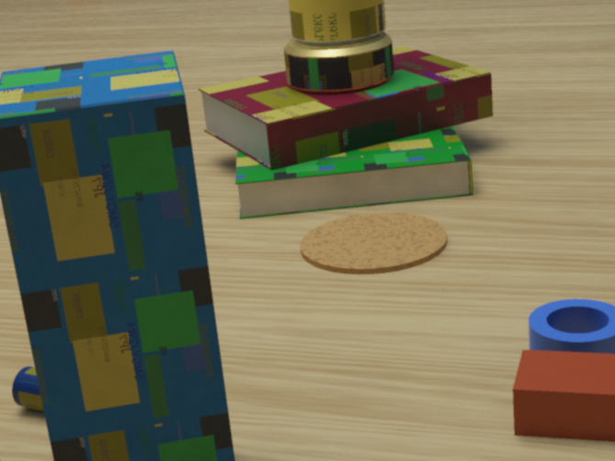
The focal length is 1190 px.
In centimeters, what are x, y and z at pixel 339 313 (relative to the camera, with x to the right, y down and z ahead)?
(1.9, 4.8, 69.1)

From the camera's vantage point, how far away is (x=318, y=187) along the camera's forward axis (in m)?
0.848

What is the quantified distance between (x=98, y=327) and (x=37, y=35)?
3.903 feet

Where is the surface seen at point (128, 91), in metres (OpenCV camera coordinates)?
(-0.065, -0.050, 0.433)

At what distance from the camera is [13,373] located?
659 millimetres

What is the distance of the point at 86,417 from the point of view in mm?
463

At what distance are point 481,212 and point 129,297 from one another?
417 millimetres

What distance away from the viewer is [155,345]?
45.7cm

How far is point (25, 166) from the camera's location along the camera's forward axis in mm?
425

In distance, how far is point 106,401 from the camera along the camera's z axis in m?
0.462

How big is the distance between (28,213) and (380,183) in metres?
0.445

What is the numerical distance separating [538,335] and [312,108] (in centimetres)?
32.8

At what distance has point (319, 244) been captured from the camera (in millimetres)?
782

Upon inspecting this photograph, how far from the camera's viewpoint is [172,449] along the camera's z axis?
1.556ft

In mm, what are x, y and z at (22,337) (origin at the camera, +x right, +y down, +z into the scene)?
(-168, 63, 701)

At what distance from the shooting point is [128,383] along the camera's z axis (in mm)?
461
